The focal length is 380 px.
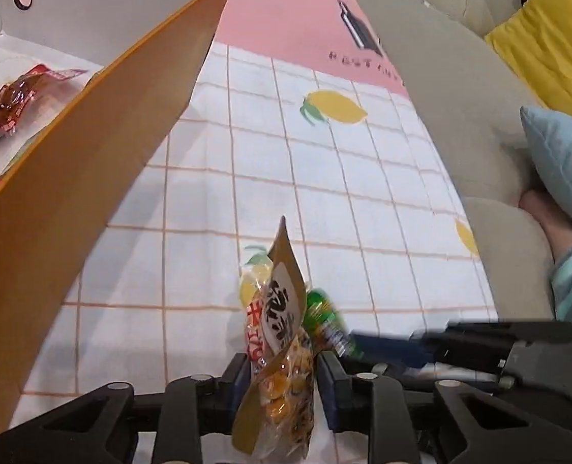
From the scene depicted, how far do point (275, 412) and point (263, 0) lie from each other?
19.19 inches

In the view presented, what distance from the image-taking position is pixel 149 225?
0.723 feet

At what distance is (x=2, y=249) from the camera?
0.299 ft

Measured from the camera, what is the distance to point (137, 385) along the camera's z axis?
17.2cm

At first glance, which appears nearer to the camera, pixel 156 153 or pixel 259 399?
pixel 259 399

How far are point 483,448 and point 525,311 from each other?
1.217 feet

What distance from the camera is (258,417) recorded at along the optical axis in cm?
12.4

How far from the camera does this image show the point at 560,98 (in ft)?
2.449

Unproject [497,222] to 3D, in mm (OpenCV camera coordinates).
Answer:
(259, -17, 417)

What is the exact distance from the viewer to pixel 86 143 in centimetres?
12.7

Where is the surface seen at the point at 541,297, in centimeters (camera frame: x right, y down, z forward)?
(30.8, 7.0, 37.8)

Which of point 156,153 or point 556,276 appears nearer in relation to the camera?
point 156,153

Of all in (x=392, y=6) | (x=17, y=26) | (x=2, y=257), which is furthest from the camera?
(x=392, y=6)

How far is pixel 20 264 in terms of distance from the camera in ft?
0.350

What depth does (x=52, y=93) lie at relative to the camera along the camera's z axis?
0.216 m

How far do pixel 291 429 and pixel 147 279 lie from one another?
4.74 inches

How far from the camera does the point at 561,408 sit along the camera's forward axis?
11.3 cm

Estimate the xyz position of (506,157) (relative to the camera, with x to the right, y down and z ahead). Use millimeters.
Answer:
(339, -125, 512)

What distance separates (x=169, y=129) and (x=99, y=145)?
12.4 centimetres

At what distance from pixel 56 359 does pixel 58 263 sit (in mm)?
55

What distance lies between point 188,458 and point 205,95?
28.8cm

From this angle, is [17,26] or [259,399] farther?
[17,26]

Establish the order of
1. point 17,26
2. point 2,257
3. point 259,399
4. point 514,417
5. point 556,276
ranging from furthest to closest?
point 556,276 > point 17,26 > point 259,399 > point 2,257 > point 514,417
